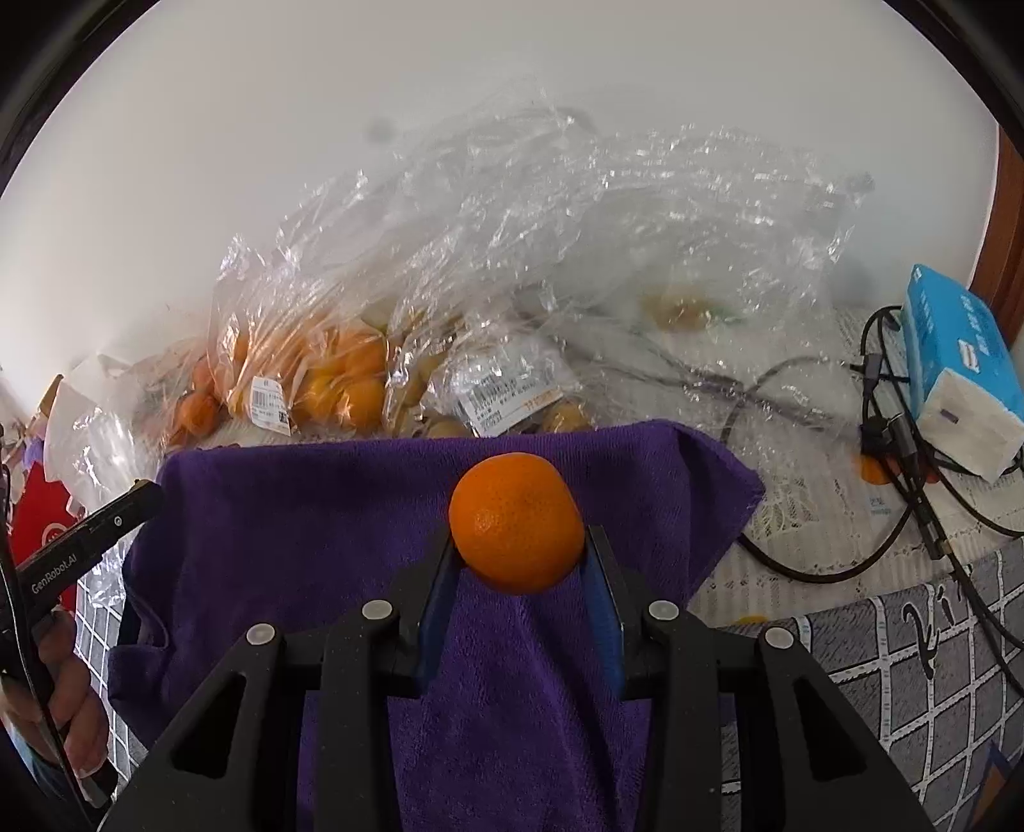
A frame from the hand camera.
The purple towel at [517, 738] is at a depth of 11.6cm.
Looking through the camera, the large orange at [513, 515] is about 9.8cm away.
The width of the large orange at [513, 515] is 3.4cm.
